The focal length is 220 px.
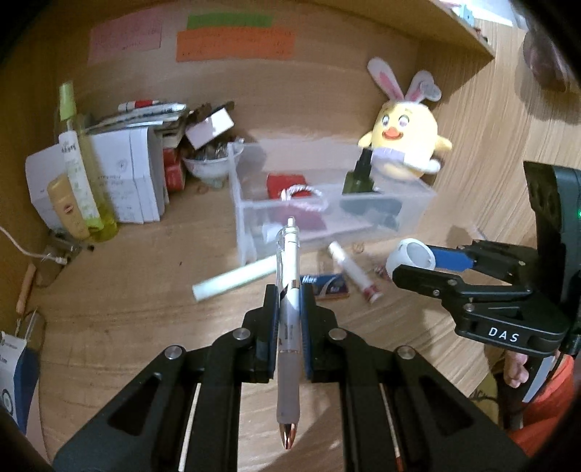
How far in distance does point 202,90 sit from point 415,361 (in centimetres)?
43.5

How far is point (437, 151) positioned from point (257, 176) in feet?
1.332

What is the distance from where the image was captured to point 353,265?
0.227 m

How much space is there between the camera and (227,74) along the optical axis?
0.308 meters

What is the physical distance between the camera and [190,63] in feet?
0.879

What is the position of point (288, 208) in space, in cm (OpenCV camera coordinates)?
(-0.2, -2.3, 20.0)

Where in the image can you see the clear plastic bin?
[327, 203]

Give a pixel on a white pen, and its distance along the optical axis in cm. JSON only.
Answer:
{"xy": [288, 309], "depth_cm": 11.3}

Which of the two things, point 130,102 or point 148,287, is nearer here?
point 148,287

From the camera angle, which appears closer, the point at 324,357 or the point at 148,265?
the point at 324,357

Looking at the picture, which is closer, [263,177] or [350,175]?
[350,175]

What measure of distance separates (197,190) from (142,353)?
26.0 centimetres

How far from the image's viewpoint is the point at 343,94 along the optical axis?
1.300 feet

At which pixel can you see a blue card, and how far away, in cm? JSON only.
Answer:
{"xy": [329, 285], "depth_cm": 21.5}

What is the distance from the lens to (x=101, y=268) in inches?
7.77

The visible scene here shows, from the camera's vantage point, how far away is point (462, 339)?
170 millimetres

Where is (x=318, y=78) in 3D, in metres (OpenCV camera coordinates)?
(0.056, -0.309, 0.361)

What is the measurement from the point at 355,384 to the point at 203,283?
0.176 meters

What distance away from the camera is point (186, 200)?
1.032 ft

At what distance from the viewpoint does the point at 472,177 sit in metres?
0.333

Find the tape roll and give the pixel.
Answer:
(410, 256)
